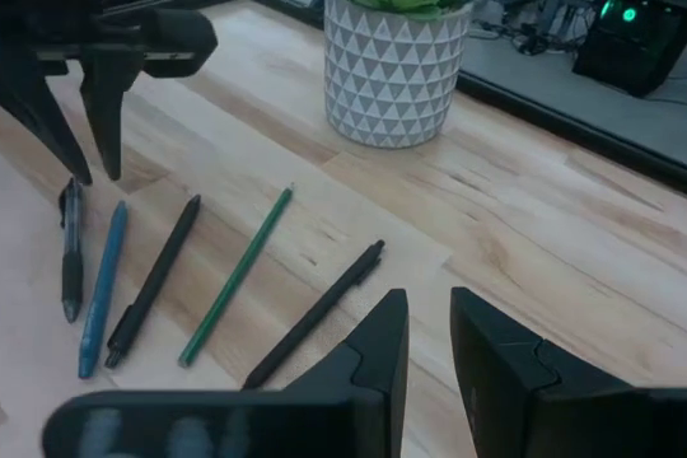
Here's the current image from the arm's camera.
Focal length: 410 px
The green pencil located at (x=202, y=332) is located 20cm from the end effector's fingertips.
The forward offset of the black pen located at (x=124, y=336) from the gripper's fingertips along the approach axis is 11cm.
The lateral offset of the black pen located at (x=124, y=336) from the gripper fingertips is 17cm left.
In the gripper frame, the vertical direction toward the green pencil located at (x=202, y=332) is down.
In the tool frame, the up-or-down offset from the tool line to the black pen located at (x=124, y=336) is 9cm down.
